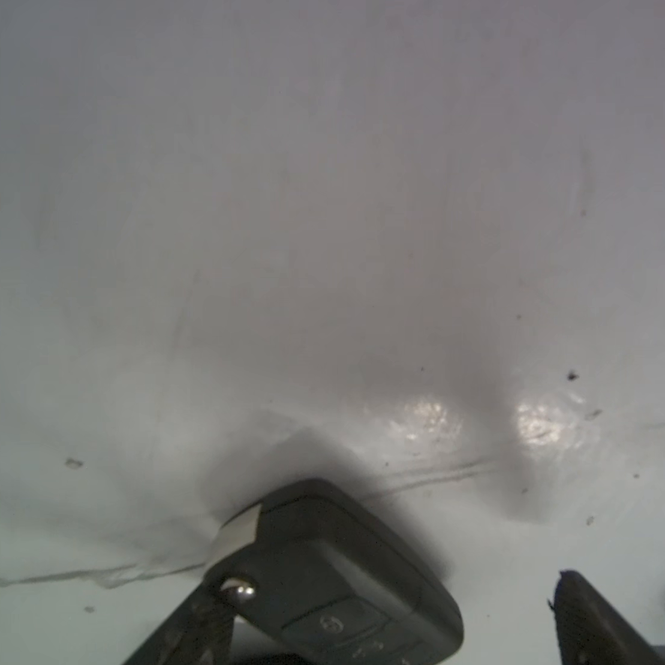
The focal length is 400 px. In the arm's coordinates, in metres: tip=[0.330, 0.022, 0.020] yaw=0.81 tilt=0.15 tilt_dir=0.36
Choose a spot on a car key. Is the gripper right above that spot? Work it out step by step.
Car key: pixel (319, 575)
Going straight down, the gripper lands at: (382, 587)
Offset right in the picture ≈ -0.013 m
Offset up in the picture ≈ 0.017 m
Picture right, in the arm's axes = (cos(yaw), sin(yaw)) = (cos(0.81), sin(0.81)) = (0.689, 0.724)
Picture up, in the arm's axes = (-sin(yaw), cos(yaw)) = (-0.724, 0.689)
Move = offset right × picture right + offset up × picture up = -0.013 × (0.689, 0.724) + 0.017 × (-0.724, 0.689) = (-0.021, 0.002) m
New position = tip + move = (0.330, 0.022) + (-0.021, 0.002) = (0.309, 0.024) m
Length of the move = √((-0.021)² + 0.002²) = 0.021 m
Lined up (within 0.02 m)? 0.021 ≥ 0.02, so no
